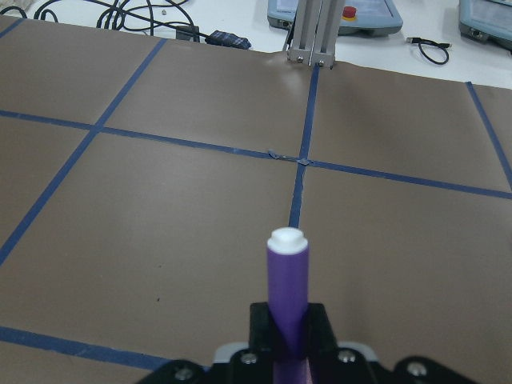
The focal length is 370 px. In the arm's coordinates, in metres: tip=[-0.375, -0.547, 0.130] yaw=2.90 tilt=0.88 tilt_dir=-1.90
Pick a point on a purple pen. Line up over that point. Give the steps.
Purple pen: pixel (286, 246)
Spot straight below the gripper: (286, 326)
Error right in the picture ~ -0.006 m
Error up in the picture ~ 0.011 m
Picture right, in the arm's axes = (cos(yaw), sin(yaw)) = (cos(2.90), sin(2.90)) = (-0.971, 0.239)
Picture up, in the arm's axes = (-sin(yaw), cos(yaw)) = (-0.239, -0.971)
Move = error right * picture right + error up * picture up = -0.006 * (-0.971, 0.239) + 0.011 * (-0.239, -0.971) = (0.003, -0.012) m
New position = tip + move = (-0.375, -0.547) + (0.003, -0.012) = (-0.372, -0.559) m
Length of the move = sqrt(0.003**2 + (-0.012)**2) = 0.012 m
Lined up before the move (within 0.02 m)? 0.012 < 0.02, so yes
